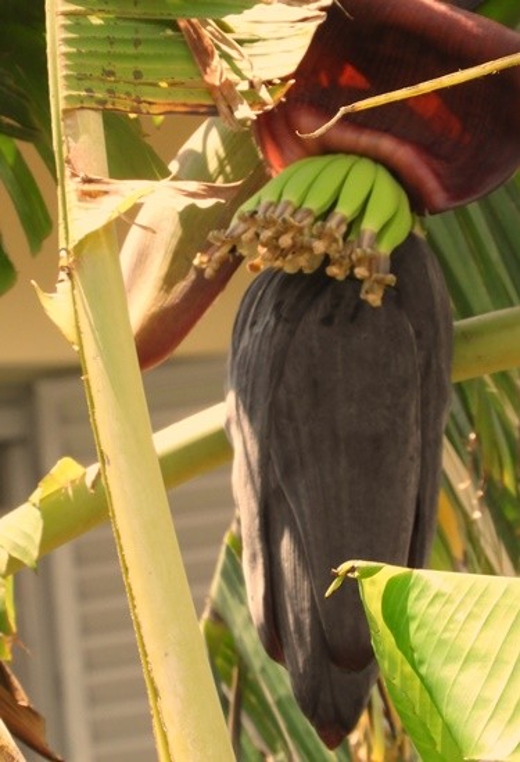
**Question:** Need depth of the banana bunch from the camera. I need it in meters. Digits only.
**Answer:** 1.53

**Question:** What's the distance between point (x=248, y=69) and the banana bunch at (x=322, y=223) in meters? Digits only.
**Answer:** 0.10

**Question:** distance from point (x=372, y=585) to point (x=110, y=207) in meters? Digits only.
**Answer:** 0.29

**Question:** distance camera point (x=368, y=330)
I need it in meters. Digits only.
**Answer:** 1.53

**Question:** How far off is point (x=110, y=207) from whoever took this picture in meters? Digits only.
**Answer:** 1.42

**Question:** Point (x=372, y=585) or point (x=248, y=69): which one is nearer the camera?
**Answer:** point (x=372, y=585)

